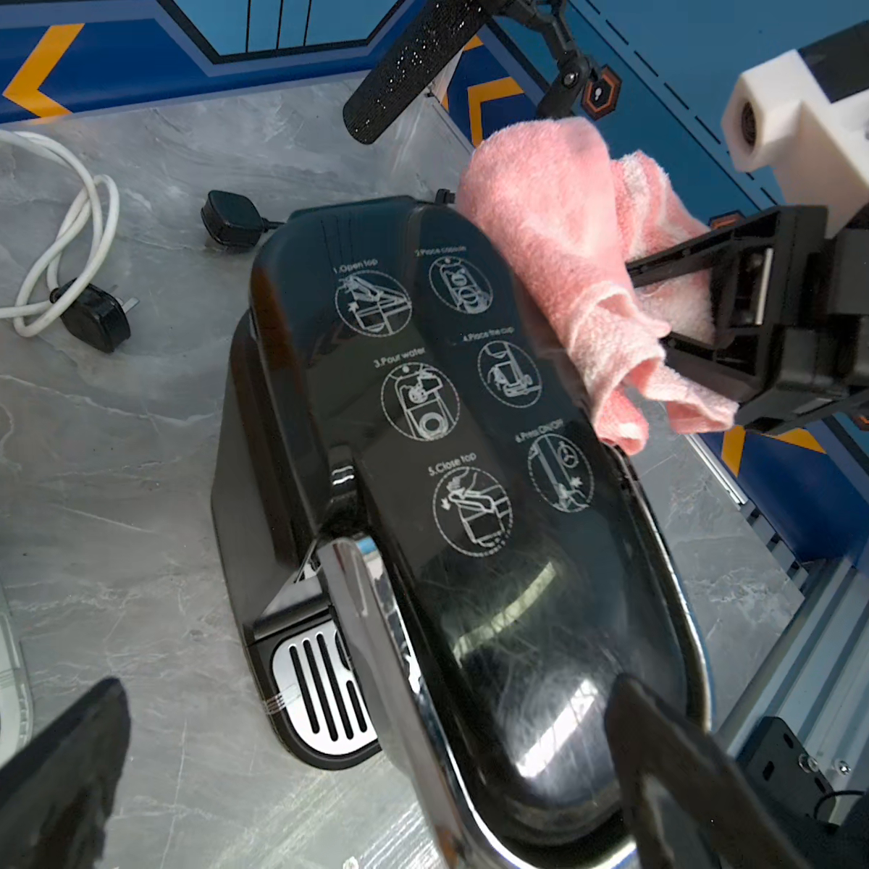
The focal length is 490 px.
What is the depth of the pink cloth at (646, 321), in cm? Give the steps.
Physical size ≈ 14.2 cm
Edge pixels: (524, 123), (713, 430)
Apparent size = sqrt((713 - 524)^2 + (430 - 123)^2) = 361 px
Depth = focal length * physical size / apparent size = 490 * 14.2 / 361 = 19.3 cm
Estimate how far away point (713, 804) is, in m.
0.07
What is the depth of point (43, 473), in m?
0.32
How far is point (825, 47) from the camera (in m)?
0.20
